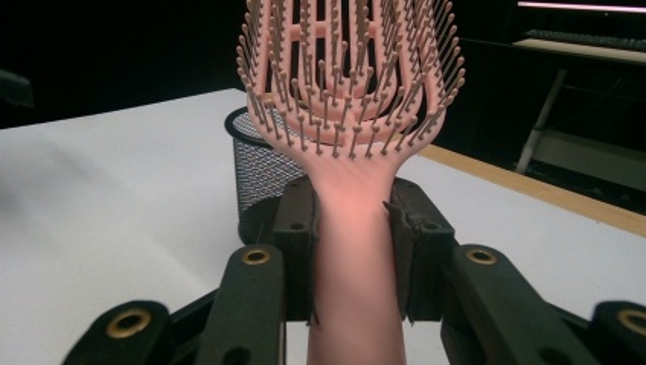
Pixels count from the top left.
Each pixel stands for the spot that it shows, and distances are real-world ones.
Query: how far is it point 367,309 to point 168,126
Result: roughly 459mm
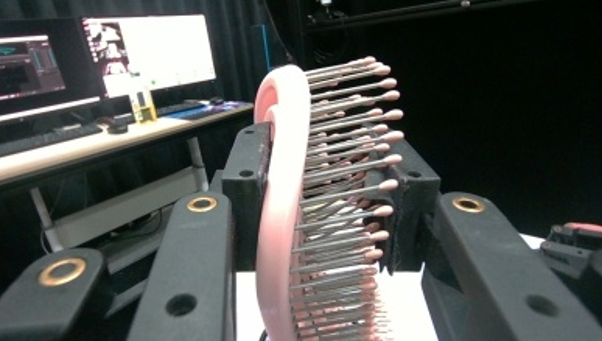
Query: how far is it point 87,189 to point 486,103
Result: roughly 1829mm
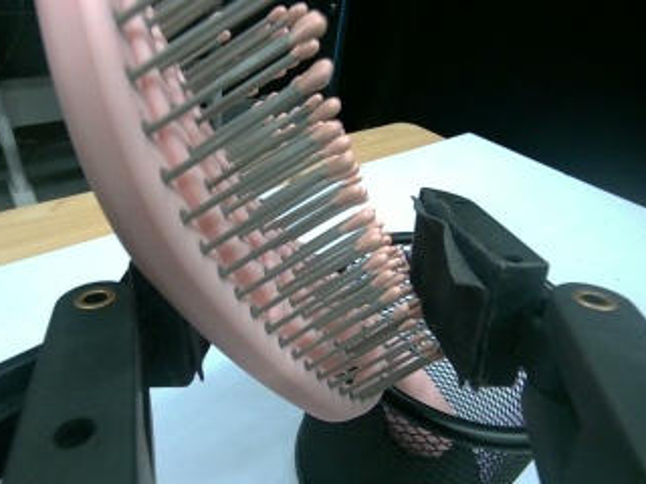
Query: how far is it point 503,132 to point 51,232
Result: roughly 1182mm
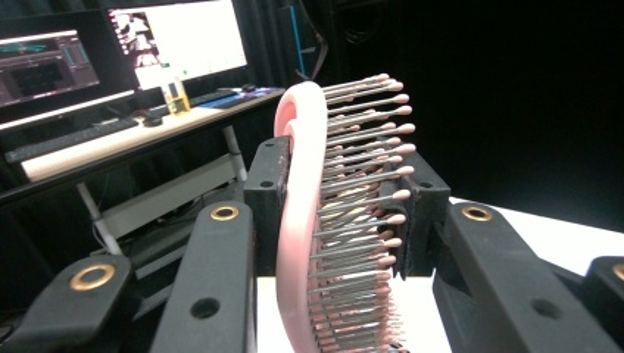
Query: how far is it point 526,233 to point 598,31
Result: roughly 729mm
